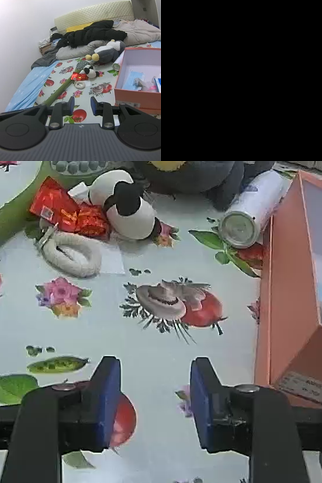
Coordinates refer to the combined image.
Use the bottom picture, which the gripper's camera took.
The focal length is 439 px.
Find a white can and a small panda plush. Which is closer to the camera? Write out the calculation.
White can: pixel (251, 212), depth ≈ 59.6 cm
Small panda plush: pixel (128, 206), depth ≈ 50.3 cm
Comparison: 50.3 < 59.6
Closer: small panda plush
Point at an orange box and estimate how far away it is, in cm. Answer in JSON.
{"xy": [298, 320], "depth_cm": 39.0}
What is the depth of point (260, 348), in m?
0.462
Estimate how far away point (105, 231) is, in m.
0.521
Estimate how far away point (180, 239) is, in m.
0.592
